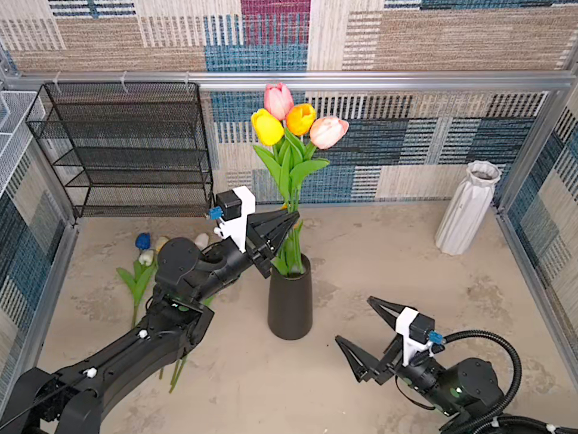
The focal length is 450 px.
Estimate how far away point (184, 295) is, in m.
0.61
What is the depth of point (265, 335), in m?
1.00
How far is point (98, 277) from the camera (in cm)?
107.6
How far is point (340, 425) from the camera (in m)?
0.87
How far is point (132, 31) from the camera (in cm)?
89.5
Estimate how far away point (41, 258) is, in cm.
113.0
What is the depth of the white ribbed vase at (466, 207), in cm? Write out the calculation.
Actual size ≈ 23.6 cm
Edges: (448, 253), (485, 161)
Size in the image = √((485 − 448)² + (253 − 161)²) = 99 px
Distance = focal length × actual size / size in the image = 450 × 23.6 / 99 = 107.3 cm
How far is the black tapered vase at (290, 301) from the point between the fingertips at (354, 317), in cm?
18.8
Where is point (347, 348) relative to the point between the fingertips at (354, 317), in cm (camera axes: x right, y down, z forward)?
-1.5, 4.7, -2.5
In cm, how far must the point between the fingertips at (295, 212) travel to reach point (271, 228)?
5.9
